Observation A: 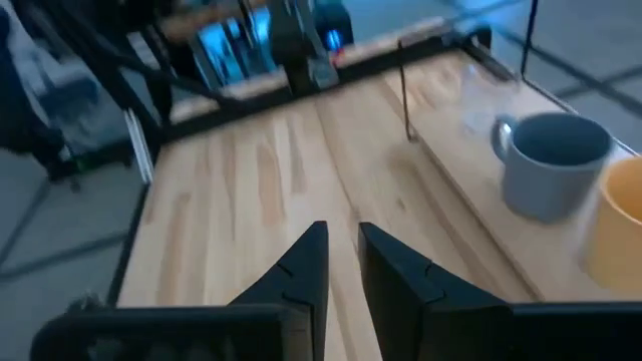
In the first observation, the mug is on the right.
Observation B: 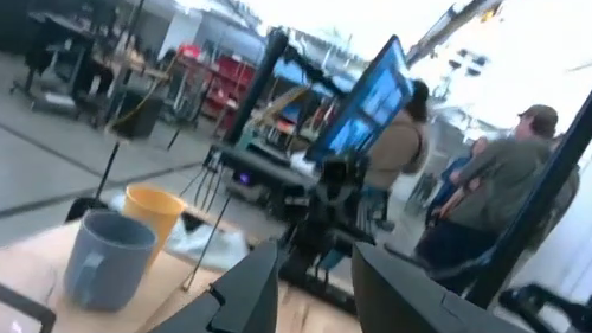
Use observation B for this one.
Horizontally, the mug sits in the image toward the left.
